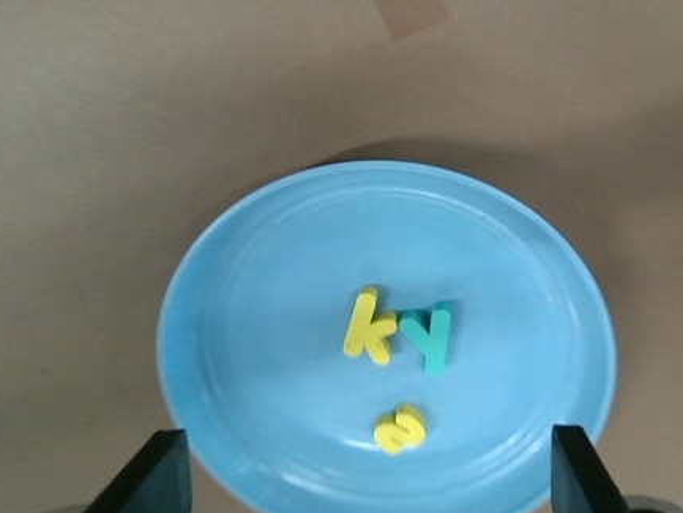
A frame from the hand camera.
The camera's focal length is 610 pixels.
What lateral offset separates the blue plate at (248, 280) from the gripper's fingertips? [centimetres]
Approximately 6.1 cm to the left.

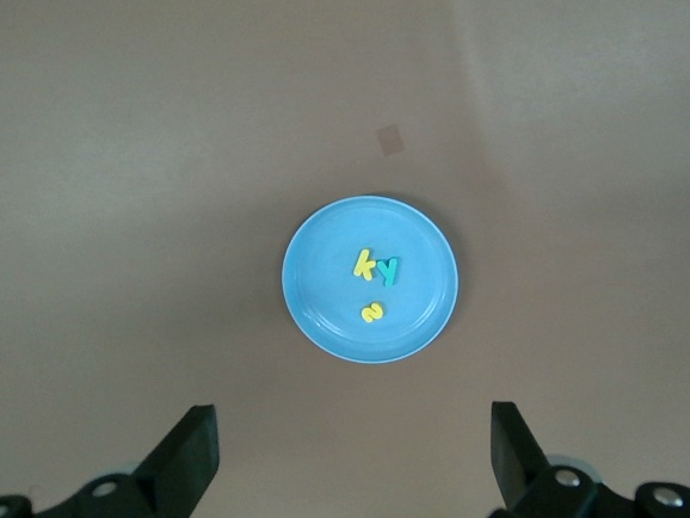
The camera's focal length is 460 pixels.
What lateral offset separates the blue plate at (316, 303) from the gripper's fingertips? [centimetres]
Approximately 7.1 cm to the left.

